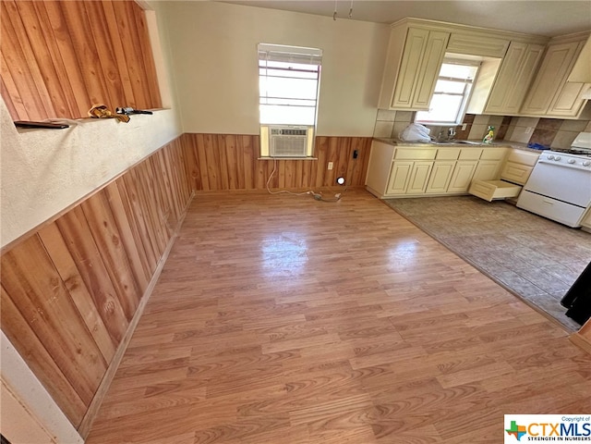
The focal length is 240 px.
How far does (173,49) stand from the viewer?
275 centimetres

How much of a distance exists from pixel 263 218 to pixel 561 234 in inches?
139

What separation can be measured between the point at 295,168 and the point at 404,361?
2.92 m

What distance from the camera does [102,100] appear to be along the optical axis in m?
1.89

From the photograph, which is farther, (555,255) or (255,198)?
(255,198)

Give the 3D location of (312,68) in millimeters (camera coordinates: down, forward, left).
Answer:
(-2047, 3162, -229)

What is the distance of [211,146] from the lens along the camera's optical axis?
3.31m

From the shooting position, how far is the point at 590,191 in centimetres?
272

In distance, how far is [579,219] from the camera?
112 inches

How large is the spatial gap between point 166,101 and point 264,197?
165cm

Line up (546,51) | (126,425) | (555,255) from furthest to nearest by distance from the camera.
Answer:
(546,51) > (555,255) > (126,425)

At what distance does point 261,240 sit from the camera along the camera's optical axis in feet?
8.05

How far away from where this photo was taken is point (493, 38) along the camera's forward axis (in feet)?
10.3

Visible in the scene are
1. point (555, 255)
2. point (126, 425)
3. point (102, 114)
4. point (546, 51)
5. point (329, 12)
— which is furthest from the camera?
point (546, 51)

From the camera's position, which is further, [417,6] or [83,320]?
[417,6]

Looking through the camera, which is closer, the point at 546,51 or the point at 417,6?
the point at 417,6

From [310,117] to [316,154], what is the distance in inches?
21.0

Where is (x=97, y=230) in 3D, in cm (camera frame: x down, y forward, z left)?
(4, 119, 100)

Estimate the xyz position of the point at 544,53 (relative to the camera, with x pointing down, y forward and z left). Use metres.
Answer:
(-2.40, 3.37, -3.55)

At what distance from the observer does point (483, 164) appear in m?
3.64

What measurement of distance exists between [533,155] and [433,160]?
1310 mm

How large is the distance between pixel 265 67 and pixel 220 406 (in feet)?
11.3

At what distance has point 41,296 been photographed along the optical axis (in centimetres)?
84
